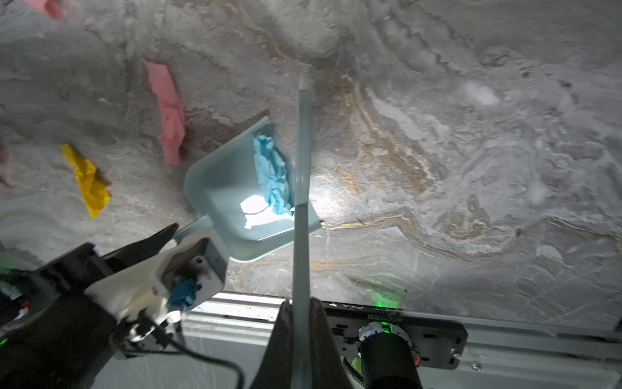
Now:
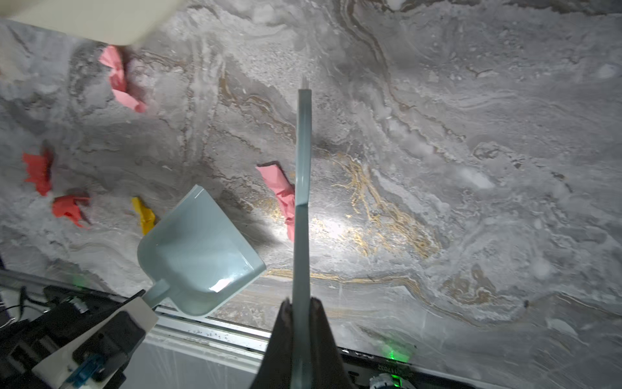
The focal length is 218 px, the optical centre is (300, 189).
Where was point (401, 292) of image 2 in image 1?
[393, 234]
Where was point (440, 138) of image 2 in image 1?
[445, 43]
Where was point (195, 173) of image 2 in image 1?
[144, 106]
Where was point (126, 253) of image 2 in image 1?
[64, 221]
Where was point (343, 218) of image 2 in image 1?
[331, 153]
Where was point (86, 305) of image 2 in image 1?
[18, 288]
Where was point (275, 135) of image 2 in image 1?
[245, 48]
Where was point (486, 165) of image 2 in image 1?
[493, 75]
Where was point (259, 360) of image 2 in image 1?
[238, 327]
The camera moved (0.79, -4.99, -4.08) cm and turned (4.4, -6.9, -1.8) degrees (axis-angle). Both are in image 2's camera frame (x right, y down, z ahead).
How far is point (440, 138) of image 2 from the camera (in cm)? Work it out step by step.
In image 1: (445, 43)
Lens distortion: small, but non-square pixels can throw off triangulation
Depth by eye ≈ 21.7 cm
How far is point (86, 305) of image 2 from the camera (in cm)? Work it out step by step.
In image 1: (18, 288)
Lens distortion: small, but non-square pixels can throw off triangulation
Depth by eye ≈ 44.0 cm
